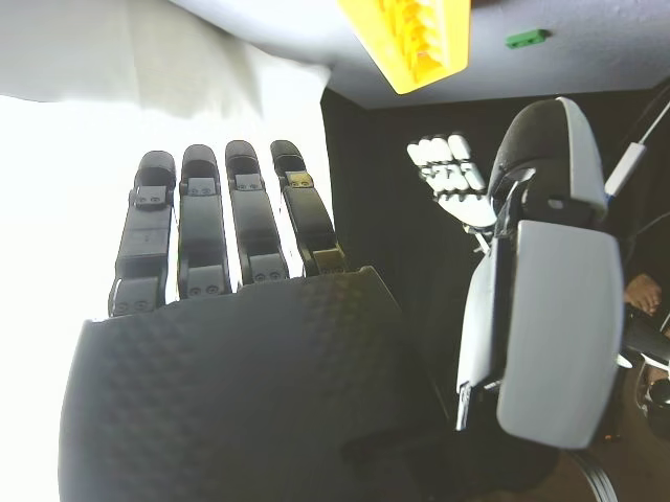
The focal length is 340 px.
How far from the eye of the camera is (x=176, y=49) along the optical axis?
1.300 ft

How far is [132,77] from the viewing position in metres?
0.359

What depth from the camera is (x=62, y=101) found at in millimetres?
317

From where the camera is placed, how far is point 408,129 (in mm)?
848

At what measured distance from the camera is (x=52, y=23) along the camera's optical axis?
11.98 inches

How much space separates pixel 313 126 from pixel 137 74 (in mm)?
284

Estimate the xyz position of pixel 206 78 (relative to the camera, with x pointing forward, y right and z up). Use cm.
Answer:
(43.3, -17.3, 25.4)

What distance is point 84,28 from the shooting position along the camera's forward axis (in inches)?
12.68

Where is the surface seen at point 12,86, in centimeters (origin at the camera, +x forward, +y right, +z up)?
(29.1, -30.6, 17.3)

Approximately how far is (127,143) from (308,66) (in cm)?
33.9

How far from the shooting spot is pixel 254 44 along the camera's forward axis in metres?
0.503

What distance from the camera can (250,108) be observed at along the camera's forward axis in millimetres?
496

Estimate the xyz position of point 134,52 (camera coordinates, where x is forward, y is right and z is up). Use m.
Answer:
(0.358, -0.228, 0.244)

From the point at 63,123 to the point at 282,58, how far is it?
35.1 centimetres

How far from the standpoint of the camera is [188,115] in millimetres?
418
